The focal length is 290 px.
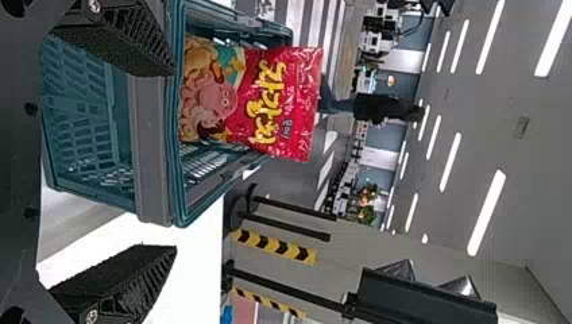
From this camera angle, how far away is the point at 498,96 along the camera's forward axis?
4.259m

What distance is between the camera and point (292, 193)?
4.767 meters

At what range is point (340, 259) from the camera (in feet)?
8.427

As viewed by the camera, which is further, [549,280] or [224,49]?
[549,280]

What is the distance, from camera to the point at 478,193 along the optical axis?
13.809ft

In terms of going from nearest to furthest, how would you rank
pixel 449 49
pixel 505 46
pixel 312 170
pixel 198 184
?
pixel 198 184 < pixel 505 46 < pixel 312 170 < pixel 449 49

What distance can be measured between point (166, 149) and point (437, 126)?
8.645 meters

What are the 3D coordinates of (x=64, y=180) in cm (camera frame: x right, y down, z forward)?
(-22.9, 2.0, 29.9)

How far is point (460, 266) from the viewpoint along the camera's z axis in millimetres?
2661

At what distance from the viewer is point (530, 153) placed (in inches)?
121.68

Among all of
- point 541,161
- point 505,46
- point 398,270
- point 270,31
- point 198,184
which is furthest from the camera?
point 505,46

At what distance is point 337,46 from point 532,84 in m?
3.329

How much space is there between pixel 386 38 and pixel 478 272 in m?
7.924

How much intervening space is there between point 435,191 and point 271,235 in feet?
17.188

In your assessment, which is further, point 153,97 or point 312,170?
point 312,170

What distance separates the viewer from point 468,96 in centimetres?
564.6

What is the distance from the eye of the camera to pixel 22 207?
4.44 inches

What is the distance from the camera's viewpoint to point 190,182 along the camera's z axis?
0.346m

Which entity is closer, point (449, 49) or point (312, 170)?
point (312, 170)

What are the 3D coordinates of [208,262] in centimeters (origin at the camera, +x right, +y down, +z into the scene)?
(-18.7, 24.6, 70.2)

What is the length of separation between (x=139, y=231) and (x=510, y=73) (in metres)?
5.072

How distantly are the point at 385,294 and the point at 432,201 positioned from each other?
5717 mm

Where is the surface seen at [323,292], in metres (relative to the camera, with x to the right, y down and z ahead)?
(0.329, 1.177, 2.605)
